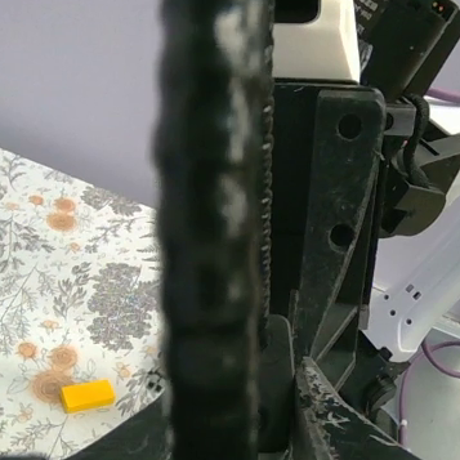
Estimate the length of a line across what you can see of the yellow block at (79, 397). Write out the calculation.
Physical size ~ 5.2 cm
Edge pixels: (60, 401), (112, 391)
Size in the image = sqrt((112 - 60)**2 + (401 - 391)**2) = 53 px
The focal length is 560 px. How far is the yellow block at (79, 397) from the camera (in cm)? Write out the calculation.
Depth = focal length * physical size / size in the image = 560 * 5.2 / 53 = 54.9 cm
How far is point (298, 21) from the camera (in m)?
0.173
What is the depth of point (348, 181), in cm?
17.2
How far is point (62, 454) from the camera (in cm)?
52.9
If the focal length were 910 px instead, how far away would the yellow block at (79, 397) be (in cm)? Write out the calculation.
Depth = focal length * physical size / size in the image = 910 * 5.2 / 53 = 89.3 cm
